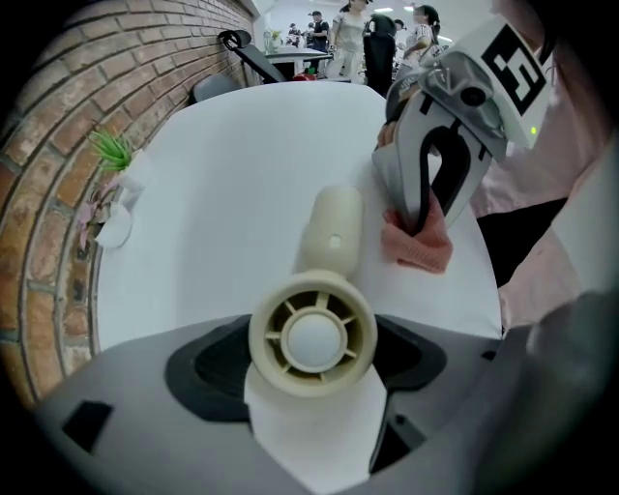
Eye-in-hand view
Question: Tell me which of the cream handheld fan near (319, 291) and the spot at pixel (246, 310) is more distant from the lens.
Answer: The spot at pixel (246, 310), by depth.

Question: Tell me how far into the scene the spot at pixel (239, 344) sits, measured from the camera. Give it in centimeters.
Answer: Around 6.4 cm.

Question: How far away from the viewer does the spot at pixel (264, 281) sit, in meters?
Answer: About 0.115 m.

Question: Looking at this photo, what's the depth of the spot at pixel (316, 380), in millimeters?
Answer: That's 67 mm.

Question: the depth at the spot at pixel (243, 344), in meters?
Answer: It's about 0.068 m away.

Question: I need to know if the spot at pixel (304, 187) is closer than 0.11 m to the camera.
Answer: No.

